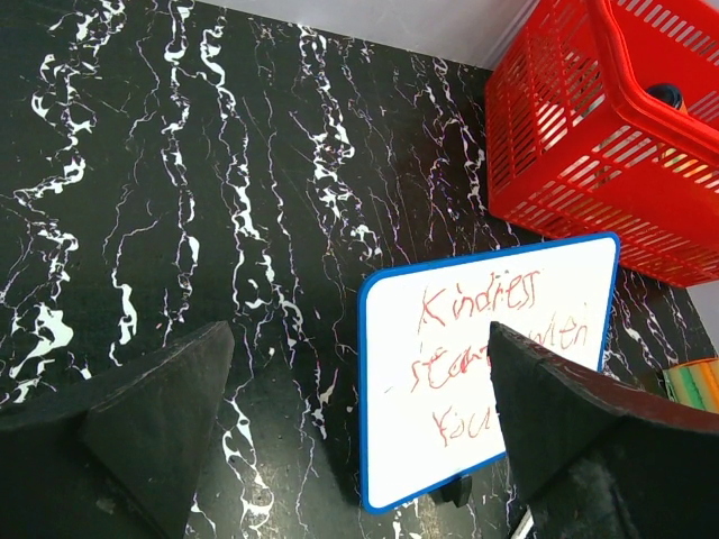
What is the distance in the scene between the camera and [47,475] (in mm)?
63

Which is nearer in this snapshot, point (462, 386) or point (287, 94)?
point (462, 386)

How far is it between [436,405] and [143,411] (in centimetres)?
30.6

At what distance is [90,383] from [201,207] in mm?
368

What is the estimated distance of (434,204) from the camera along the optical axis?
558 mm

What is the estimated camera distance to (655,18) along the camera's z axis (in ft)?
1.926

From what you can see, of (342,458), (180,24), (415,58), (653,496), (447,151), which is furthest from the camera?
(415,58)

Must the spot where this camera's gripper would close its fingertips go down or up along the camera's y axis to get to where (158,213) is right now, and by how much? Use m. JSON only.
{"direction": "up", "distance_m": 0.076}

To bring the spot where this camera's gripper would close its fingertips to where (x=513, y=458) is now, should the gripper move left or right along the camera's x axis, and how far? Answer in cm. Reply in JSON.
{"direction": "right", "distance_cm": 4.3}

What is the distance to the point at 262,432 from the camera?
37.2 cm

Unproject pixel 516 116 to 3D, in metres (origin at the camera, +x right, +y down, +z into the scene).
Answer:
(0.202, -0.205, 0.568)

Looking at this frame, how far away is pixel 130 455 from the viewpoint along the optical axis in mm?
85

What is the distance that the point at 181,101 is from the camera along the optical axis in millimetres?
470

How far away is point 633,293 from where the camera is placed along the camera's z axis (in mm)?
652

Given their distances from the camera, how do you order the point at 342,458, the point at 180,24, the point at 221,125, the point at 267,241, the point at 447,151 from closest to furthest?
the point at 342,458, the point at 267,241, the point at 221,125, the point at 180,24, the point at 447,151

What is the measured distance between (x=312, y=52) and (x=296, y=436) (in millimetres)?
481

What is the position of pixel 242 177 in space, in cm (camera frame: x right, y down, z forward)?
(-12.6, -10.1, 46.2)

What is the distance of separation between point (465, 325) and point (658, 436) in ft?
0.975

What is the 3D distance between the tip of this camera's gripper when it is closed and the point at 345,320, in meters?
0.297

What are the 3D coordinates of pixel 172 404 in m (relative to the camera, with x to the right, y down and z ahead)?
(-0.045, 0.031, 0.103)

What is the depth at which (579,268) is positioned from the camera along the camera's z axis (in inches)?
16.61

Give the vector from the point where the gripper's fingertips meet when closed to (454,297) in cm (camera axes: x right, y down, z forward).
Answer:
(7.5, -0.1, 19.4)

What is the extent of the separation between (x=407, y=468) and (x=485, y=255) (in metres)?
0.189

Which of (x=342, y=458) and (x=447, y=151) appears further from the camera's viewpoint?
(x=447, y=151)

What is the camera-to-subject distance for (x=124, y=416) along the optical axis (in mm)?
82

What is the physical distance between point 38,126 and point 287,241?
0.249 metres

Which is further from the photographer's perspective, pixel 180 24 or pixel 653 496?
pixel 180 24
